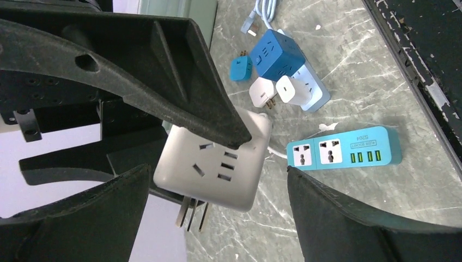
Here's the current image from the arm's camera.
Compared with the strip, does the cube at (272, 53) have more room between it and the photo's bottom edge?
1: yes 2: no
Answer: 1
First claim: the plug is closer to the camera than the strip. Second claim: the strip is closer to the camera than the plug. Which should be rejected, the first claim or the second claim?
1: the second claim 2: the first claim
Answer: 1
In this photo, which way should my eyes move to go from the plug to the strip, left or right?
1: left 2: right
Answer: 2
If the strip were moved to the other side of the cube at (272, 53), which way would it travel in the picture, left or right?
1: left 2: right
Answer: 1
Suppose a cable pulls the plug and the strip toward the lens at the same speed. Does the strip arrive first?
1: no 2: yes
Answer: 1
